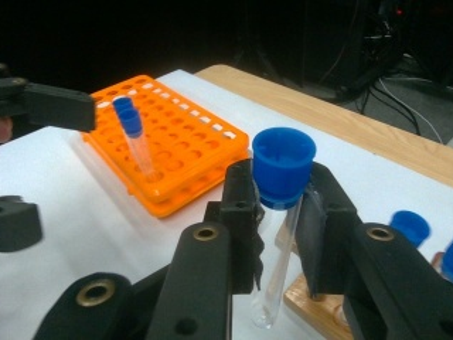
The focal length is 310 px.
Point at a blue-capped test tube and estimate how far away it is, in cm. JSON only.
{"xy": [129, 116], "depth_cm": 23.6}
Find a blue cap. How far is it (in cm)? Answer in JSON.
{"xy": [283, 145], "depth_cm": 7.5}
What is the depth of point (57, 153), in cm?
41.1
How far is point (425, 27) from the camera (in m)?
1.62
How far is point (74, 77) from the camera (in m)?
1.02
